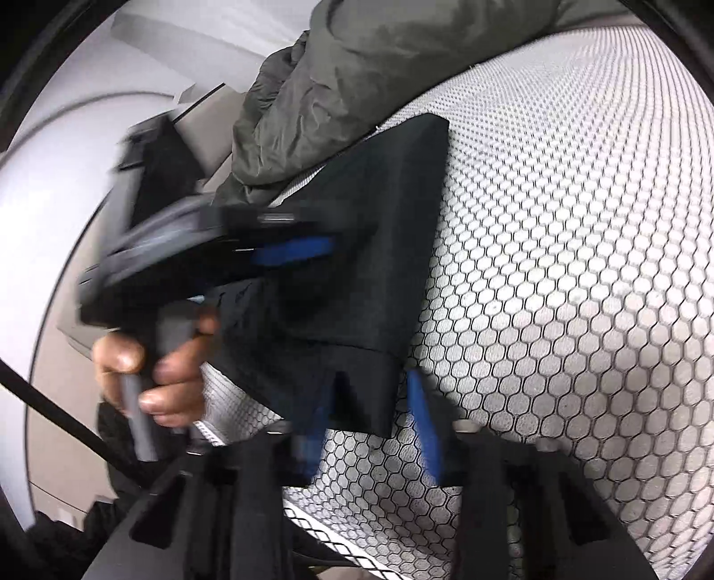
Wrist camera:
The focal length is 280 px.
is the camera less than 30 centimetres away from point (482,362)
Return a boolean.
True
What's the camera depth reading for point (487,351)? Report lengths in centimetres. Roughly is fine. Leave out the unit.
11
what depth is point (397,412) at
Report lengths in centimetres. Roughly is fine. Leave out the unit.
12
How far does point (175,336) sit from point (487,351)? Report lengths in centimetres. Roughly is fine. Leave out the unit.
15
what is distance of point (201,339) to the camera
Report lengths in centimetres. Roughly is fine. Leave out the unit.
12
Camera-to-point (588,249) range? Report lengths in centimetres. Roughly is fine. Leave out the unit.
9
